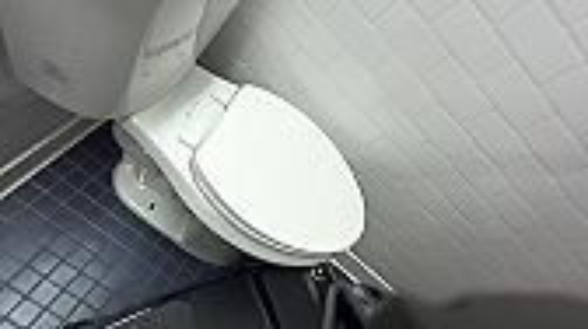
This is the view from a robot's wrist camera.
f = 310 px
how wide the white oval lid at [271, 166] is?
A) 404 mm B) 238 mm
A)
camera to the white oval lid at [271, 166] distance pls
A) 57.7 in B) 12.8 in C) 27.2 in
C)
